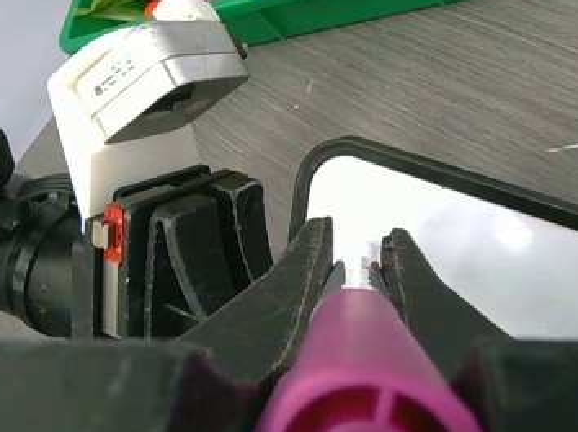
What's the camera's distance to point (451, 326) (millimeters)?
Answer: Seen from the camera, point (451, 326) lies at a depth of 87 mm.
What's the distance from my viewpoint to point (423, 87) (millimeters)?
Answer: Point (423, 87) has a depth from the camera of 383 mm.
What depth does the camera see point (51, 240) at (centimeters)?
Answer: Point (51, 240) is at a depth of 25.9 cm.
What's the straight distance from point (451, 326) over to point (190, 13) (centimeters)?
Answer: The distance separating point (451, 326) and point (190, 13) is roughly 17.1 cm.
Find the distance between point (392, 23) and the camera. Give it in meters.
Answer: Point (392, 23) sits 0.412 m from the camera.
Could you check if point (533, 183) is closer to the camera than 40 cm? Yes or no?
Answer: Yes
